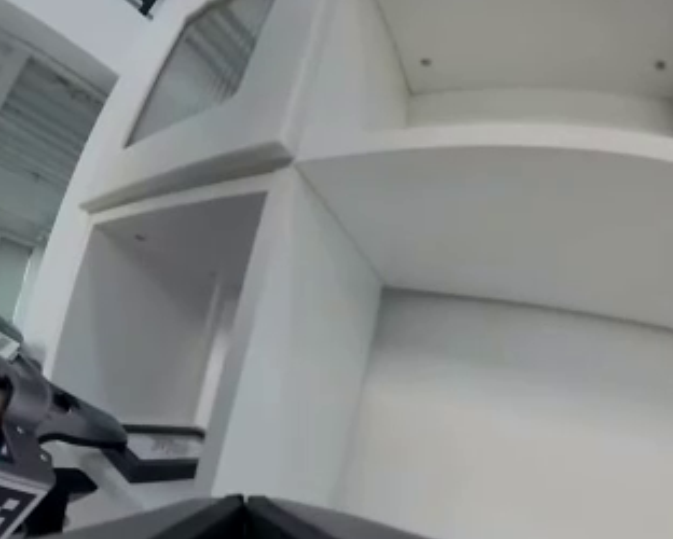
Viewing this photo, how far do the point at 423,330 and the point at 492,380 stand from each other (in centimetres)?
9.3

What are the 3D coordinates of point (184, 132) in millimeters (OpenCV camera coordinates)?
(-120, -119, 248)

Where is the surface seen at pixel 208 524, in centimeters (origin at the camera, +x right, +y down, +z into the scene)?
(-3.3, 7.1, 6.8)

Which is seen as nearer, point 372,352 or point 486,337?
point 486,337

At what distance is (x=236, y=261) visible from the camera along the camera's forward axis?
370 millimetres

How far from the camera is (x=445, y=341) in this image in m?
0.366

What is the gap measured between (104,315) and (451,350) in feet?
1.334

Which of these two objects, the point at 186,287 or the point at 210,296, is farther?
the point at 210,296

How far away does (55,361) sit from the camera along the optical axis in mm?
257

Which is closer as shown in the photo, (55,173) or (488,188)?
(488,188)

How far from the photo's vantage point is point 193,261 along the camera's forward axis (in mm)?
403

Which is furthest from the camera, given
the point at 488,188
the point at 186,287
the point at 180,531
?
the point at 186,287

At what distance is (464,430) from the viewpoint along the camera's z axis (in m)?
0.322

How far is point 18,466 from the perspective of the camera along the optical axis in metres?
0.097

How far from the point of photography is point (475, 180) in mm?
186

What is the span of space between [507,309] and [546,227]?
0.553 ft

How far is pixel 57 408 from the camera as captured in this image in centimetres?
16.2

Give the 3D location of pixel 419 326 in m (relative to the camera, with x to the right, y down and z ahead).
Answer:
(0.098, 0.064, 0.383)

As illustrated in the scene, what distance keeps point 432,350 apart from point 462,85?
383mm

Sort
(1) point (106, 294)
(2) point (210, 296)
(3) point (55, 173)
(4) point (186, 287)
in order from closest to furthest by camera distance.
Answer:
(1) point (106, 294), (4) point (186, 287), (2) point (210, 296), (3) point (55, 173)

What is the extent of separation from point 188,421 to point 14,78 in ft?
8.507

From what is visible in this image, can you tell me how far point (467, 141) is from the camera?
0.538ft

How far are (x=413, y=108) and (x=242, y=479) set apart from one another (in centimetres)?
52.8
